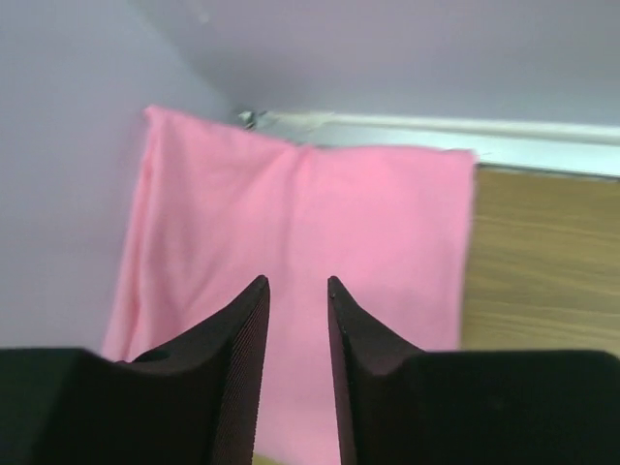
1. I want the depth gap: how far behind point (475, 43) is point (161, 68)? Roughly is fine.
6 cm
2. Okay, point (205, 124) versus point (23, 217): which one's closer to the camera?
point (23, 217)
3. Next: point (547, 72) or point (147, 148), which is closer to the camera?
point (547, 72)
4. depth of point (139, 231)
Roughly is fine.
26 cm
